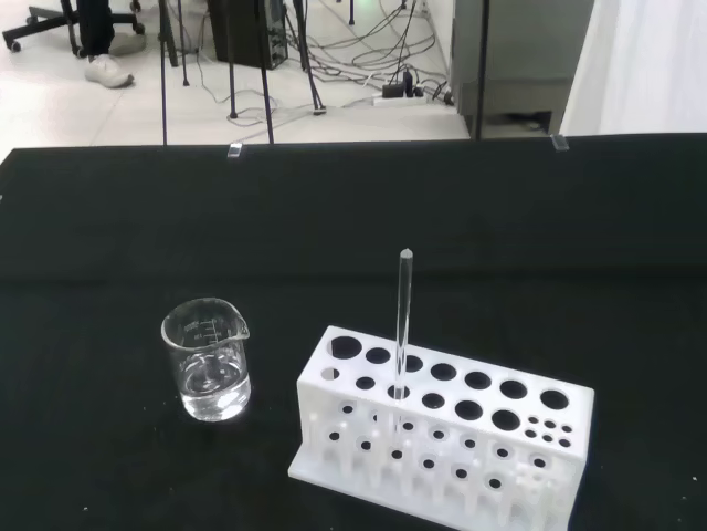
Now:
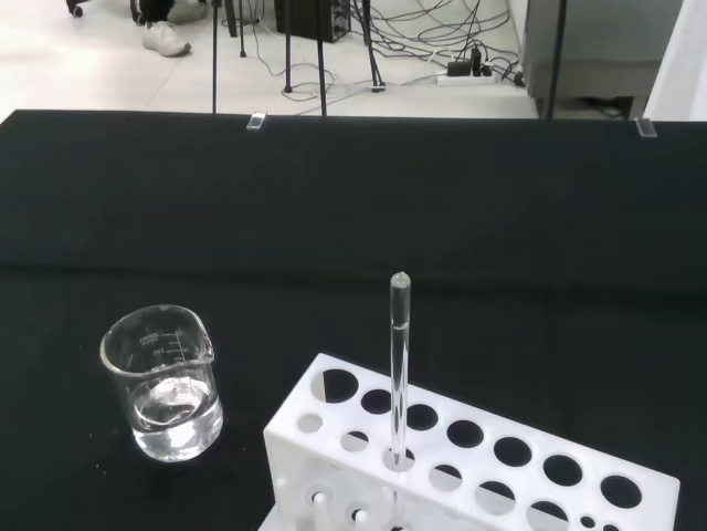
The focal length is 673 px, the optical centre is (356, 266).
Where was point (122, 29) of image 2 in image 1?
[62, 62]
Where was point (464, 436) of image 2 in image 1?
[443, 373]
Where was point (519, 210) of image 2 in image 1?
[465, 214]
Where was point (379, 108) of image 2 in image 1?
[323, 131]
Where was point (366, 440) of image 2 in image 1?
[373, 382]
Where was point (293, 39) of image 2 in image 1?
[235, 67]
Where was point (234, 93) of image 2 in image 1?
[180, 121]
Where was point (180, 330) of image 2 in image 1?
[216, 317]
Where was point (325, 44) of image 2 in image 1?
[267, 72]
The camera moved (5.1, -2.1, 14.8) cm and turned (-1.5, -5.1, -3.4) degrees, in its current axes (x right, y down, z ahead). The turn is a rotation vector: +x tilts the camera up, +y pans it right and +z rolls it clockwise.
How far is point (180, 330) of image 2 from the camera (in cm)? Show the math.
In image 1: (216, 317)
Lens distortion: small
Corrected for the turn = (216, 317) rotated by (1.5, 5.1, 3.4) degrees = (275, 292)
Parallax in x = 275 - 180 = 95 px
Pixels from centre = 275 - 356 = -81 px
Depth = (focal length * move right - pixels from centre * move ahead) / parallax = (673 * 5.1 - (-81) * 14.8) / 95 = (3432.3 - (-1198.8)) / 95 = 4631.1 / 95 = 48.7 cm
